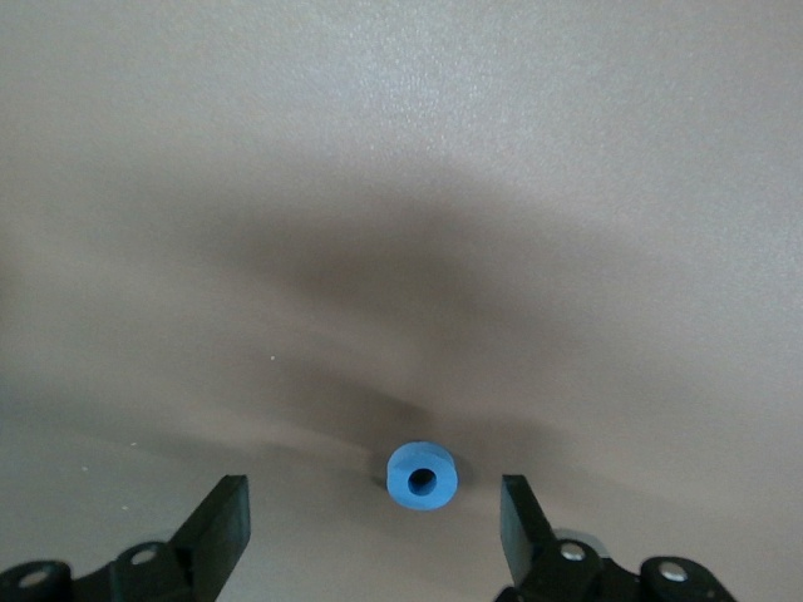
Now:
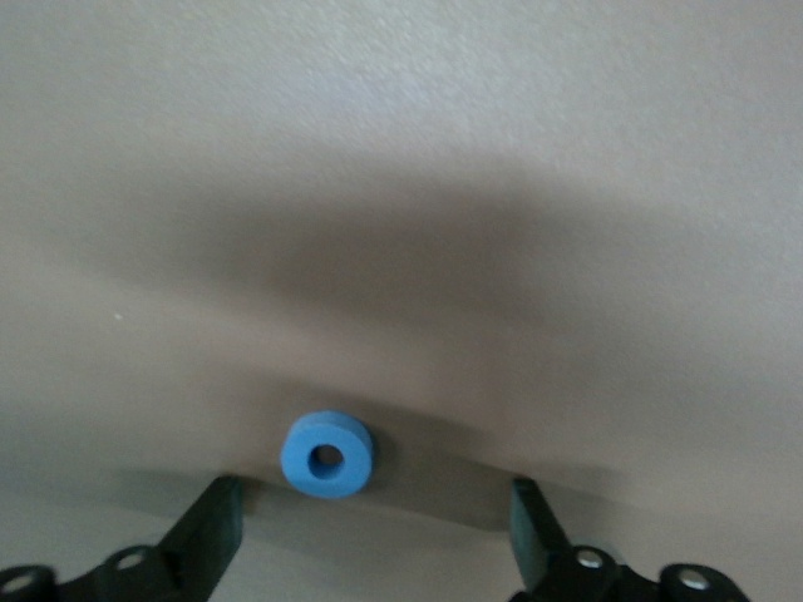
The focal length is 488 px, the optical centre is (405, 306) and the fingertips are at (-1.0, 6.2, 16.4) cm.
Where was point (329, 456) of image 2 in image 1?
[423, 476]
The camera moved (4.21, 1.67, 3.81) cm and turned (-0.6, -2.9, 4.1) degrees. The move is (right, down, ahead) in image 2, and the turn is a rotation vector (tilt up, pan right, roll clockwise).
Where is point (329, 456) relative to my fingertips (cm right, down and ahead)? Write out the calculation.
In image 1: (423, 476)
Lens distortion: small
With the camera's turn undone = (423, 476) rotated by (0.6, 2.9, -4.1) degrees = (460, 468)
Shift in x = 460 − 329 = 131 px
Pixels from centre = 460 − 405 = 55 px
Depth = (focal length × move right − pixels from centre × move ahead) / shift = (488 × 4.21 − 55 × 3.81) / 131 = (2054.48 − 209.55) / 131 = 1844.93 / 131 = 14.1 cm
Right of the camera = (x − centre x) × depth / focal length = (329 − 405) × 14.1 / 488 = -2.2 cm
Down from the camera = (y − centre y) × depth / focal length = (456 − 306) × 14.1 / 488 = 4.3 cm
Offset = (right, down, depth) − fingertips = (-2.2, 4.3, 14.1) − (-1.0, 6.2, 16.4) = (-1.2, -1.9, -2.3) cm
Between the fingers? no
